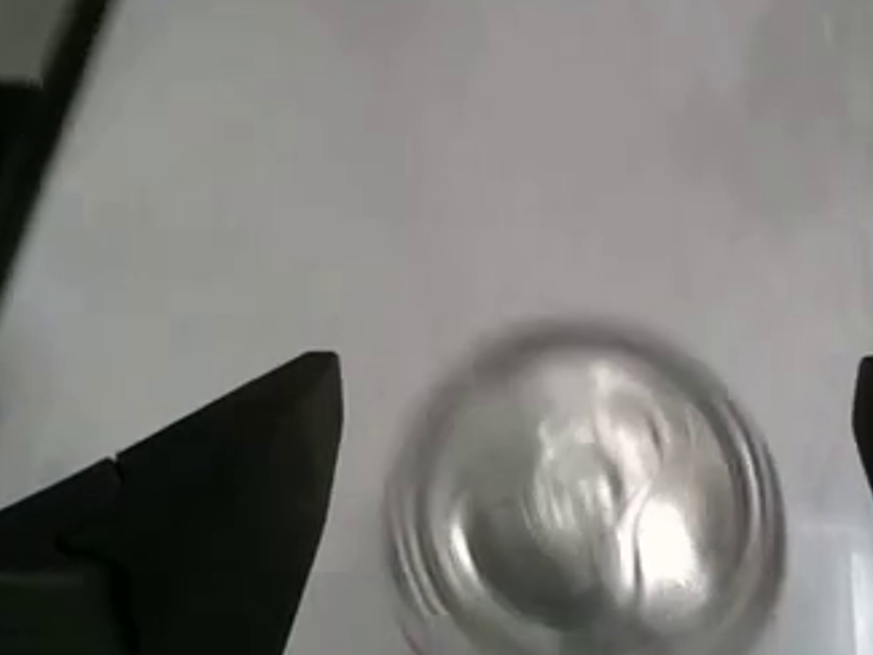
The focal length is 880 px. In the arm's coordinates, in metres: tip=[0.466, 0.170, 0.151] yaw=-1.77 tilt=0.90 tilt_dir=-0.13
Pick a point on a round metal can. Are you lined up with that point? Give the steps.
Round metal can: at (586, 535)
Where the gripper would land if lowered vertically: (607, 580)
Offset right in the image ≈ -0.004 m
Offset up in the image ≈ 0.011 m
Image right, in the arm's axes = (cos(yaw), sin(yaw)) = (cos(-1.77), sin(-1.77)) = (-0.198, -0.980)
Image up, in the arm's axes = (-sin(yaw), cos(yaw)) = (0.980, -0.198)
Move = offset right × image right + offset up × image up = -0.004 × (-0.198, -0.980) + 0.011 × (0.980, -0.198) = (0.012, 0.002) m
New position = tip + move = (0.466, 0.170) + (0.012, 0.002) = (0.478, 0.172) m
Length of the move = √(0.012² + 0.002²) = 0.012 m
Lined up (within 0.02 m)? 0.012 < 0.02, so yes
